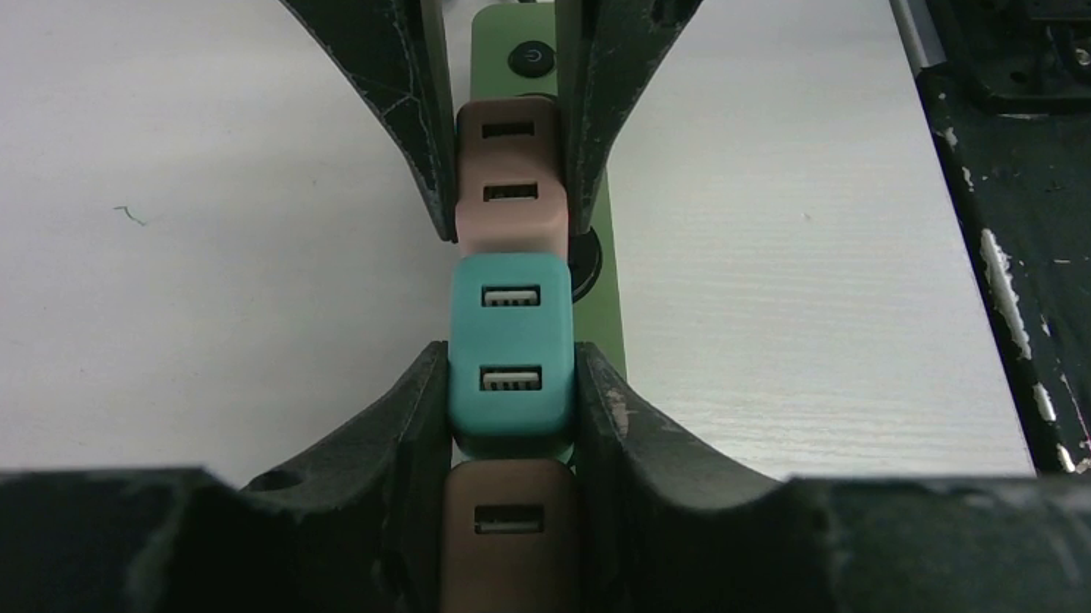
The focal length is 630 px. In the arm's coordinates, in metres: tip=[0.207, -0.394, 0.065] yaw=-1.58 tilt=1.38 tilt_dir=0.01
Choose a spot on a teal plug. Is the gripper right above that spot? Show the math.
Teal plug: at (511, 316)
Going straight down, the gripper lands at: (514, 352)
Offset right in the picture: about 0.002 m
Offset up in the picture: about -0.003 m
Picture right, in the arm's axes = (cos(yaw), sin(yaw)) = (cos(-1.58), sin(-1.58)) = (-0.009, -1.000)
Picture up, in the arm's axes = (-sin(yaw), cos(yaw)) = (1.000, -0.009)
Move = offset right * picture right + offset up * picture up = 0.002 * (-0.009, -1.000) + (-0.003) * (1.000, -0.009) = (-0.003, -0.002) m
Target = tip + move = (0.207, -0.394) + (-0.003, -0.002) = (0.204, -0.396) m
Distance to move = sqrt((-0.003)^2 + (-0.002)^2) = 0.004 m
Lined up (within 0.02 m)? 0.004 < 0.02, so yes
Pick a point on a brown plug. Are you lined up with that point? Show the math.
Brown plug: at (507, 536)
Going straight down, the gripper lands at: (514, 352)
Offset right in the picture: about 0.001 m
Offset up in the picture: about -0.043 m
Picture right, in the arm's axes = (cos(yaw), sin(yaw)) = (cos(-1.58), sin(-1.58)) = (-0.009, -1.000)
Picture up, in the arm's axes = (-sin(yaw), cos(yaw)) = (1.000, -0.009)
Move = offset right * picture right + offset up * picture up = 0.001 * (-0.009, -1.000) + (-0.043) * (1.000, -0.009) = (-0.043, -0.001) m
Target = tip + move = (0.207, -0.394) + (-0.043, -0.001) = (0.164, -0.395) m
Distance to move = sqrt((-0.043)^2 + (-0.001)^2) = 0.043 m
Lined up (within 0.02 m)? 0.043 >= 0.02, so no
